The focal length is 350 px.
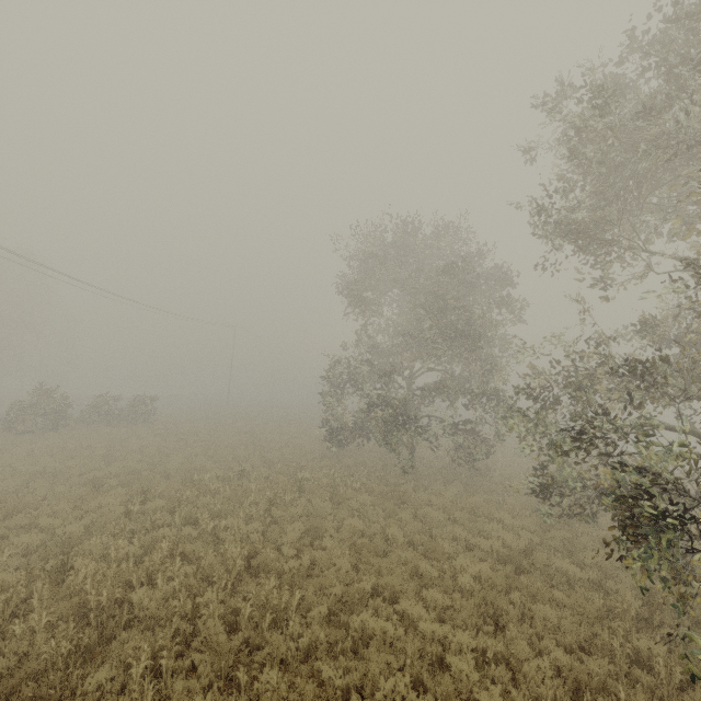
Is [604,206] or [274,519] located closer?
[604,206]

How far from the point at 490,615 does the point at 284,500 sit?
26.4 feet

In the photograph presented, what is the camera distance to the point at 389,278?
72.0 ft

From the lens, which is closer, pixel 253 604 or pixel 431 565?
pixel 253 604

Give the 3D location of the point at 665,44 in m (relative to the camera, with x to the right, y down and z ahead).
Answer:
(6.85, -6.66, 7.62)

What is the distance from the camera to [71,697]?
479 centimetres

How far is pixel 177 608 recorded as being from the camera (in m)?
6.75

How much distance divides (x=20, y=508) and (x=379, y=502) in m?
12.3

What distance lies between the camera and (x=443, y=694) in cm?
550

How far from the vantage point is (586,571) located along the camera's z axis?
949 centimetres

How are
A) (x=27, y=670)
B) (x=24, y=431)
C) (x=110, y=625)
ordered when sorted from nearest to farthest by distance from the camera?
(x=27, y=670) → (x=110, y=625) → (x=24, y=431)

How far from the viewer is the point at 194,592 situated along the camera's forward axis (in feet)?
23.7

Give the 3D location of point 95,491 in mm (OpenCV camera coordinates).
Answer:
(-10143, 5606, 13961)

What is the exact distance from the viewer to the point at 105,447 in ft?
65.3

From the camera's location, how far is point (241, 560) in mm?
8953

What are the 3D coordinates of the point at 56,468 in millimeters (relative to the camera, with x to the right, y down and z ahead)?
(-13582, 5438, 16188)

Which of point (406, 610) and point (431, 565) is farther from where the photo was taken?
point (431, 565)

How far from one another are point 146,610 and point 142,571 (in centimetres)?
148

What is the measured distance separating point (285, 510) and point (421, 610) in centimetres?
638

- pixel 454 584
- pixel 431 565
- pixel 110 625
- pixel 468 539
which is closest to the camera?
pixel 110 625

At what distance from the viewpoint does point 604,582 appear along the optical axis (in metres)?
8.95
